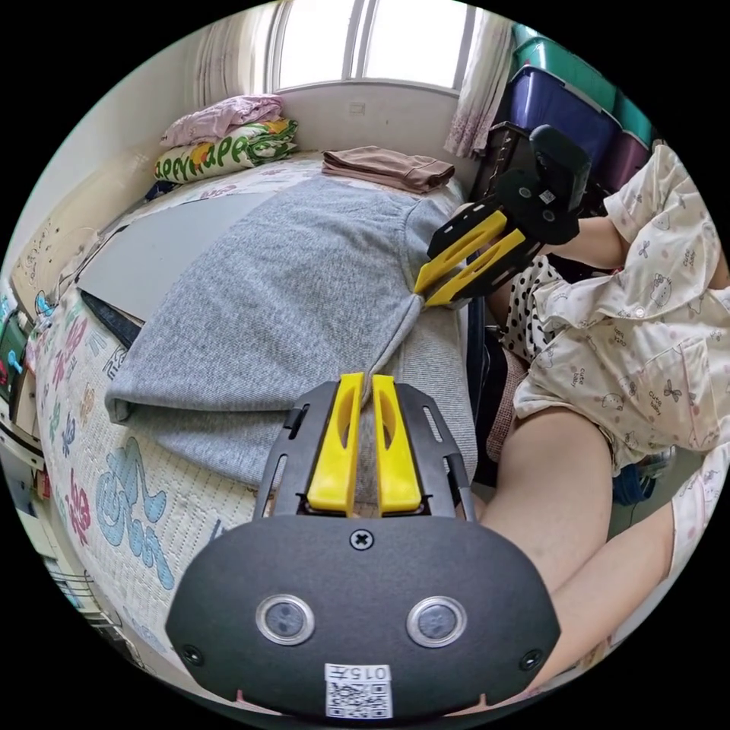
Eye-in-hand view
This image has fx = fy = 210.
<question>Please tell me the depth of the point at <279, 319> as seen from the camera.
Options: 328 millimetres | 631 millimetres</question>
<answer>328 millimetres</answer>
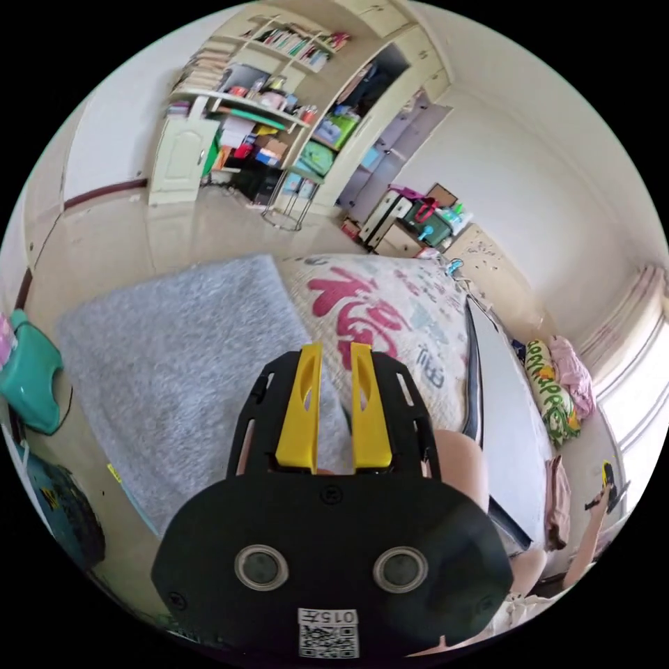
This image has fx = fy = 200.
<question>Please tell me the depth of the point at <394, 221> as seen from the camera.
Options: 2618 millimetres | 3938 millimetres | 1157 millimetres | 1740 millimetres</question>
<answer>2618 millimetres</answer>
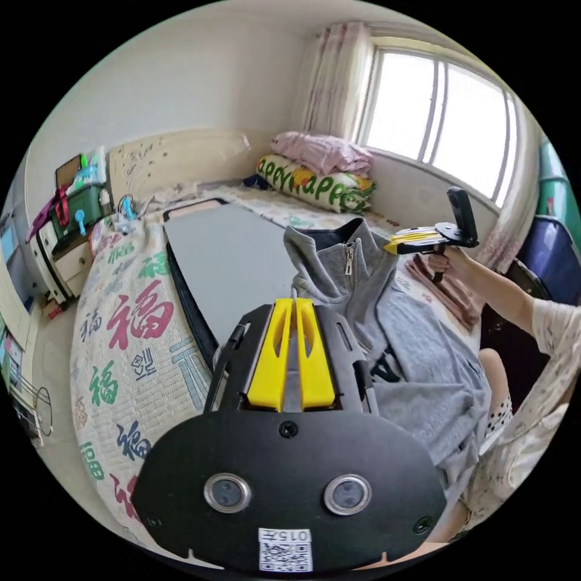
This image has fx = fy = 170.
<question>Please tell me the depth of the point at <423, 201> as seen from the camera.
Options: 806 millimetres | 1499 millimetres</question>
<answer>1499 millimetres</answer>
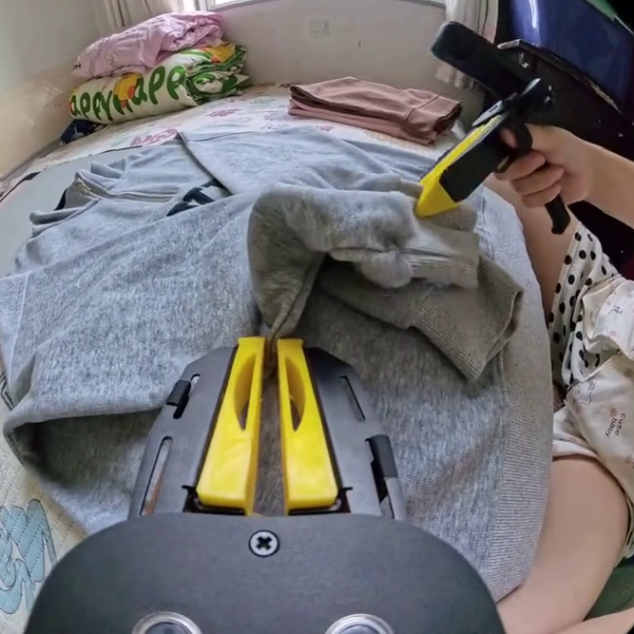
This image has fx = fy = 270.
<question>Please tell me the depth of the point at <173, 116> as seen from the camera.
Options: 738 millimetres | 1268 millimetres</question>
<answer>1268 millimetres</answer>
